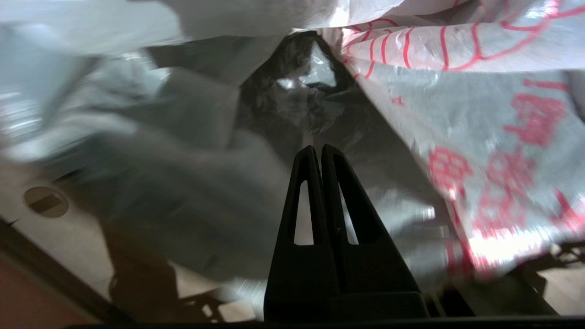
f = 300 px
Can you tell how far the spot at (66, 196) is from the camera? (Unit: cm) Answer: 45.1 centimetres
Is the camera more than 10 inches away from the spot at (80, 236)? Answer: yes
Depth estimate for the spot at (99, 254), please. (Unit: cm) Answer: 49.6 centimetres
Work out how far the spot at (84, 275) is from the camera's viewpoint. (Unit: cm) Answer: 51.4 centimetres
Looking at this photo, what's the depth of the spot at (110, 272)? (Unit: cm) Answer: 51.0 centimetres
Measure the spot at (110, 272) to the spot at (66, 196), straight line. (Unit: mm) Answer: 153 millimetres
